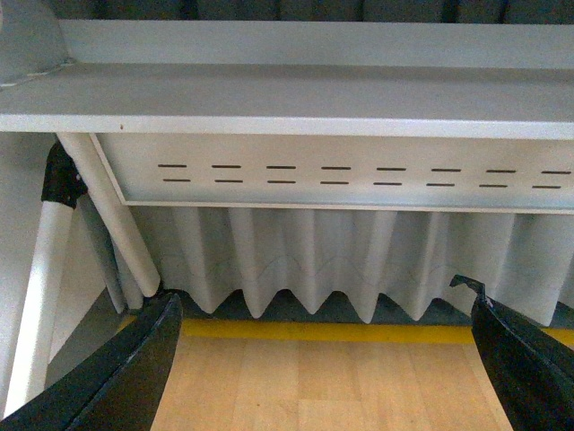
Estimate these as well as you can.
Query: Give me the depth of the spot at pixel column 331, row 267. Reply in plain English.
Result: The depth is 73.8 cm.
Query: Of the spot at pixel column 119, row 226 and the spot at pixel column 31, row 335, which is a longer way from the camera? Reply in plain English.
Result: The spot at pixel column 119, row 226 is farther.
Query: In terms of distance from the camera, does the spot at pixel column 533, row 244 exceed the spot at pixel column 40, row 306?
Result: yes
Query: I'd like the distance from the camera to the spot at pixel column 501, row 23. Reply in plain English.
Result: It's about 53.1 cm away.
